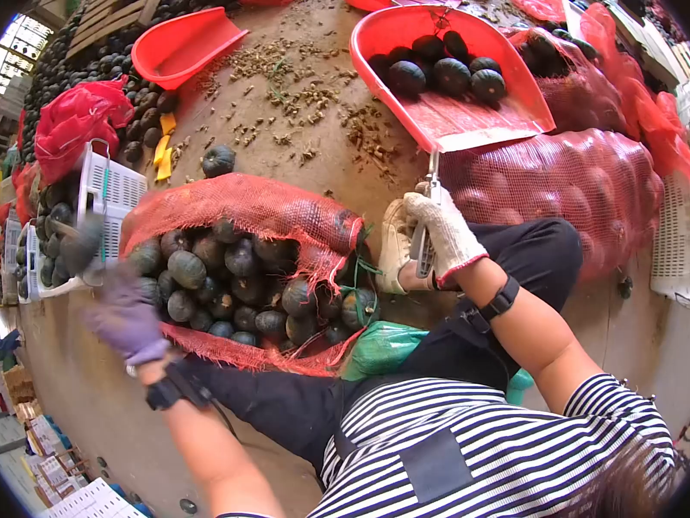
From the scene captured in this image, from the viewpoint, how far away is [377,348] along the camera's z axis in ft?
1.54

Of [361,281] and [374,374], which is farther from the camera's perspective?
[361,281]

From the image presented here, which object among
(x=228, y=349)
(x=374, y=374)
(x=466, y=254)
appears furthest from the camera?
(x=228, y=349)

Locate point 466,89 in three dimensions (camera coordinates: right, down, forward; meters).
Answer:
(0.324, -0.447, 0.544)

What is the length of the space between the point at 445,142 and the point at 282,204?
0.36 metres

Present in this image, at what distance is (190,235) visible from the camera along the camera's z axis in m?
0.65

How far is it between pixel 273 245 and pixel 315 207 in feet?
0.43

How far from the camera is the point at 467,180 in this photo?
489mm

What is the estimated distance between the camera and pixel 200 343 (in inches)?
24.75

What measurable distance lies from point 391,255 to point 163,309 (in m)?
0.61

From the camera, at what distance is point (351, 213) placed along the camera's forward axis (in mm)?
568

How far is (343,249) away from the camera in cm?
55.7

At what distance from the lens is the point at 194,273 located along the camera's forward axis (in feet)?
1.82

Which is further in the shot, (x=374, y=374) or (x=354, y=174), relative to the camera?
(x=354, y=174)

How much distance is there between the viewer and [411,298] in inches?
26.38

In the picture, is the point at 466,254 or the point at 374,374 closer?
the point at 466,254

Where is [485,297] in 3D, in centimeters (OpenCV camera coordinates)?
(18.2, 5.0, 30.7)

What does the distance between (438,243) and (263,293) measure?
51.2 centimetres

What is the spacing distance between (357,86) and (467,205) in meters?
0.51

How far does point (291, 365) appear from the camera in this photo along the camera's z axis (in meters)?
0.57

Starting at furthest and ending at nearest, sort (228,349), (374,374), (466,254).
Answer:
(228,349), (374,374), (466,254)

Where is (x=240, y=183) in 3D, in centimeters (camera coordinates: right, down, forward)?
(-26.0, -18.7, 60.8)

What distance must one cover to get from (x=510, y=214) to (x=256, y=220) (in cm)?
54.1
